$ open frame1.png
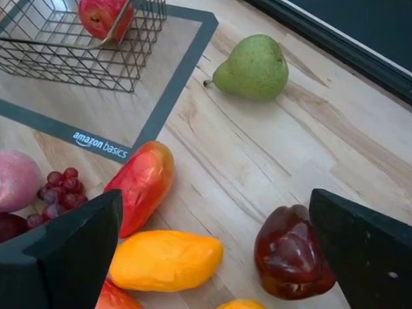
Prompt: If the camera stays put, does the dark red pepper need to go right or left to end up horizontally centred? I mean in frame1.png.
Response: Left

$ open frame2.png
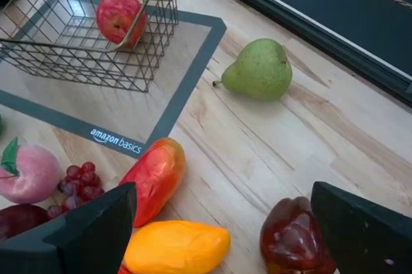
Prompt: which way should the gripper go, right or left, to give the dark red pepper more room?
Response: Left

